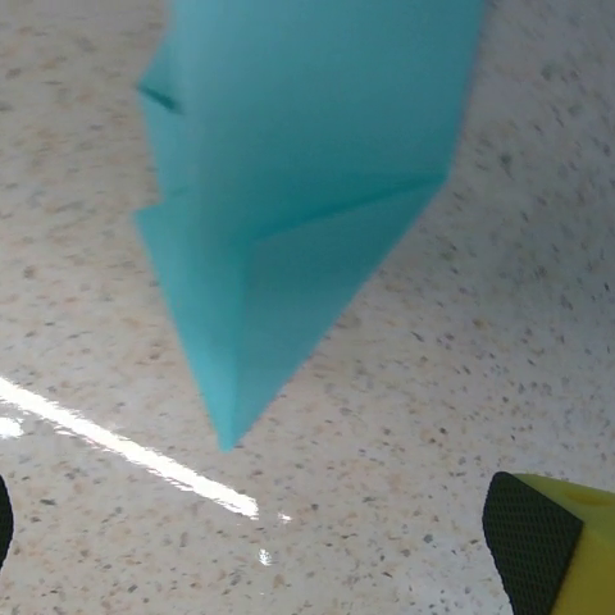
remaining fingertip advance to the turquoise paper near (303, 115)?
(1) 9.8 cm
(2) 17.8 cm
1
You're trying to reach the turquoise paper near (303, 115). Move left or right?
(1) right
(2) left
1
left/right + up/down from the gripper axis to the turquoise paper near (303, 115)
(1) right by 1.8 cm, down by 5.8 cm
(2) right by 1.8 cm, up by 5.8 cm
2
